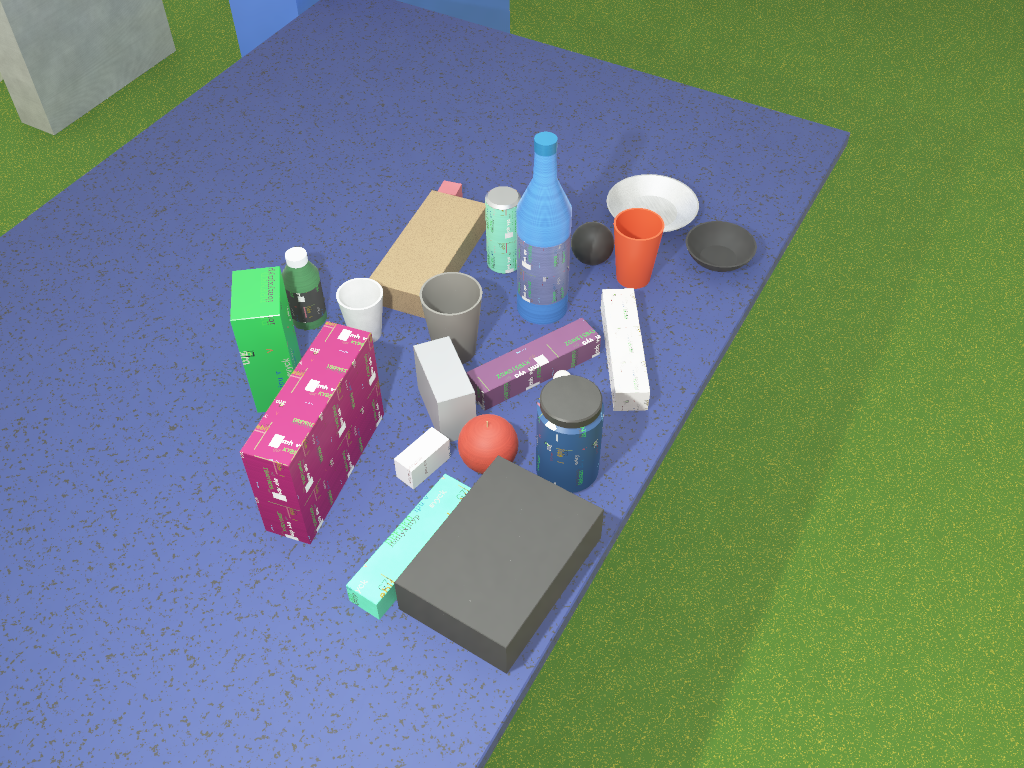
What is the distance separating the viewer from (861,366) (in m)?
2.591

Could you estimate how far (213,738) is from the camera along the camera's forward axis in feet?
3.674

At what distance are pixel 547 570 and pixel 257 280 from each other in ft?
1.732

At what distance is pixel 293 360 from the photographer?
4.541 feet

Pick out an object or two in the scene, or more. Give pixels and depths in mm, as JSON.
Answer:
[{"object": "box", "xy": [422, 458], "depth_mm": 1319}]

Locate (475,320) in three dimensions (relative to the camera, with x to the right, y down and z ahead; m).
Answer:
(-0.050, -0.087, 1.423)

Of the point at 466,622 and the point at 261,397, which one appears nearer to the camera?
the point at 466,622

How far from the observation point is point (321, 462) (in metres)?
1.249

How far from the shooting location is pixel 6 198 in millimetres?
3054

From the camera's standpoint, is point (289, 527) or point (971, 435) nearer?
point (289, 527)

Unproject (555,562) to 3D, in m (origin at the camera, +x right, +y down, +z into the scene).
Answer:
(0.050, 0.205, 1.190)

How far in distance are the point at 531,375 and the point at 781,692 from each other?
3.250ft

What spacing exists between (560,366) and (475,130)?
1.976 ft

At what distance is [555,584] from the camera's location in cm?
118.8

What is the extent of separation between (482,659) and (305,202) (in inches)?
34.59

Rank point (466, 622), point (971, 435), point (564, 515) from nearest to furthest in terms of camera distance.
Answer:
point (466, 622) < point (564, 515) < point (971, 435)

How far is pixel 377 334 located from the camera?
4.931ft

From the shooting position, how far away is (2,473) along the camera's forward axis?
135.7 centimetres
